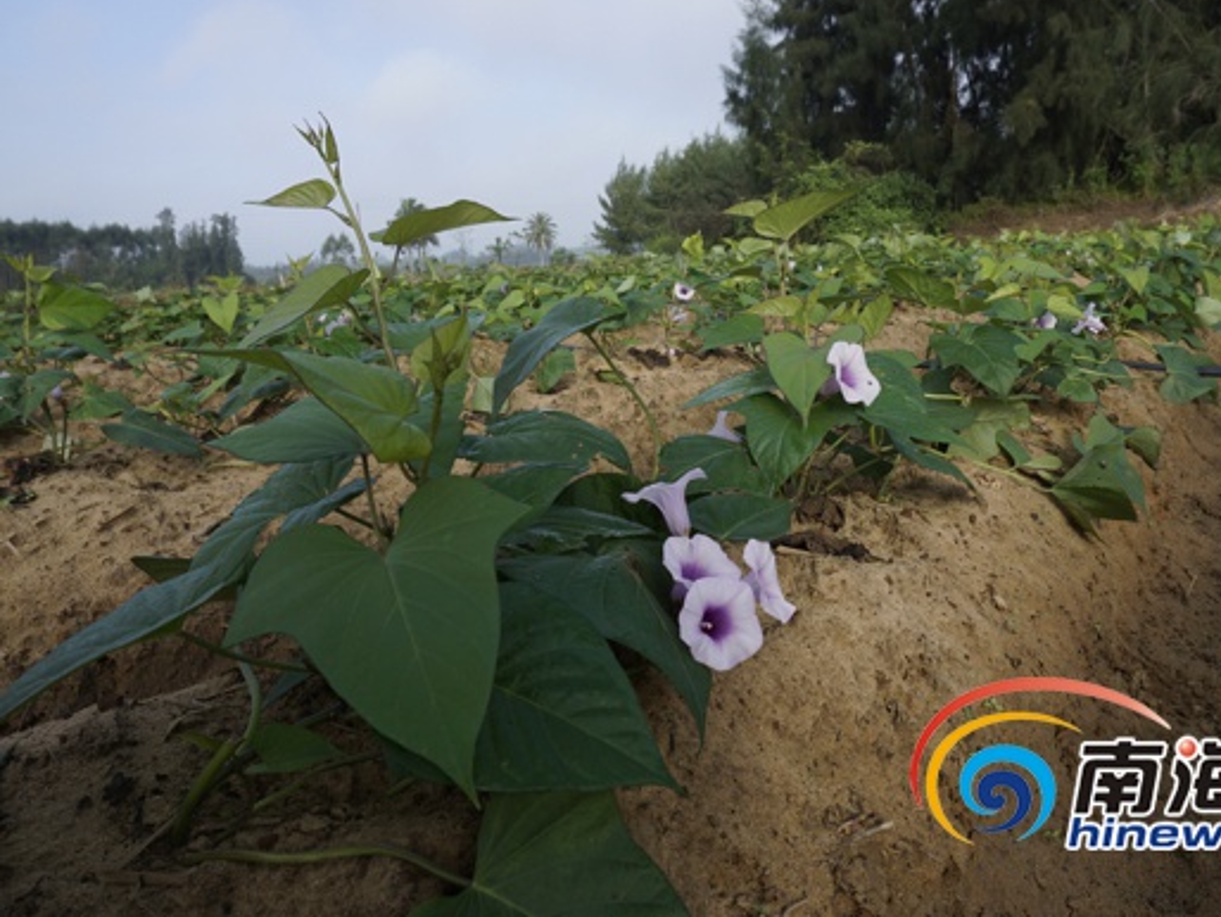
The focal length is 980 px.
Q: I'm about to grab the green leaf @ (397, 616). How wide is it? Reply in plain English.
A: 3.7 inches, roughly.
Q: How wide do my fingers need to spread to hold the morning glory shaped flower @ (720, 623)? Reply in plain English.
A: 1.7 inches, roughly.
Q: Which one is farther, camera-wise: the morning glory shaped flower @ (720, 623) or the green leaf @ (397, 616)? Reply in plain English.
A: My answer is the morning glory shaped flower.
